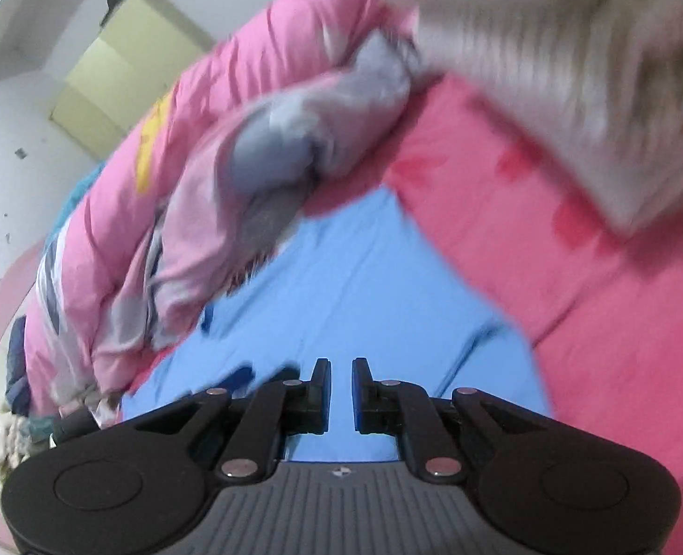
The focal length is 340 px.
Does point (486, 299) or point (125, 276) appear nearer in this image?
point (486, 299)

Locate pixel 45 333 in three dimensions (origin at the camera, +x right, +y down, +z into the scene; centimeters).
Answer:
(-56.2, 10.5, 48.3)

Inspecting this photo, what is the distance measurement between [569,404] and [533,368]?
2.7cm

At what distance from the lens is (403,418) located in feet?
0.267

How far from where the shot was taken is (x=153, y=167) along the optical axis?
0.450 metres

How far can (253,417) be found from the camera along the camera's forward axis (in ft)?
0.252

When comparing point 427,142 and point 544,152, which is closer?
point 544,152

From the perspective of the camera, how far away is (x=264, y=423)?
0.074 meters

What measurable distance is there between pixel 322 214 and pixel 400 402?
0.351 meters

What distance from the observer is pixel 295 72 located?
42.1 cm

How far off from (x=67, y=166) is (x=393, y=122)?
2.332 metres

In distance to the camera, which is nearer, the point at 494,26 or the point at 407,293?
the point at 494,26

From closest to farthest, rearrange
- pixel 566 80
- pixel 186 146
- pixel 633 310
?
1. pixel 566 80
2. pixel 633 310
3. pixel 186 146

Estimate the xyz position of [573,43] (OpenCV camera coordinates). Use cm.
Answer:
(8.4, -8.5, 8.5)

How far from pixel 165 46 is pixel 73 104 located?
78.3 centimetres

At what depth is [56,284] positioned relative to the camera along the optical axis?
473 mm

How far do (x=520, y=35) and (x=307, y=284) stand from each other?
0.943ft

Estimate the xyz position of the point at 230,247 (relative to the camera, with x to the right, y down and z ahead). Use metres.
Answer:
(-0.149, -0.040, 0.453)

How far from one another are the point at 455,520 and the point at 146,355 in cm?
67.5

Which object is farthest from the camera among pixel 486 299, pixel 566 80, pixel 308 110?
pixel 308 110

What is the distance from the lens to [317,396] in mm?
98

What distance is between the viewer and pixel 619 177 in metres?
0.119

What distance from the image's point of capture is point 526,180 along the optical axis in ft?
0.780
